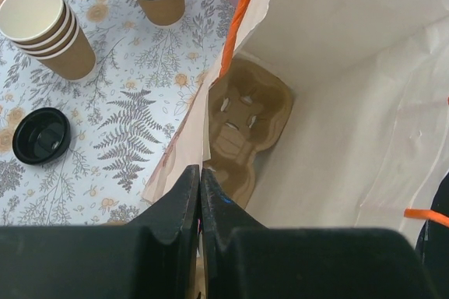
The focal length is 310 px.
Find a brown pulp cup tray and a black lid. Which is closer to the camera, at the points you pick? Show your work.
Brown pulp cup tray: pixel (250, 103), depth: about 40.2 cm
Black lid: pixel (41, 138), depth: about 46.0 cm
Comparison: 40.2 < 46.0
Closer to the camera: brown pulp cup tray
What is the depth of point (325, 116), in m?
0.326
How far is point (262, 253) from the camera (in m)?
0.031
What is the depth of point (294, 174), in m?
0.332
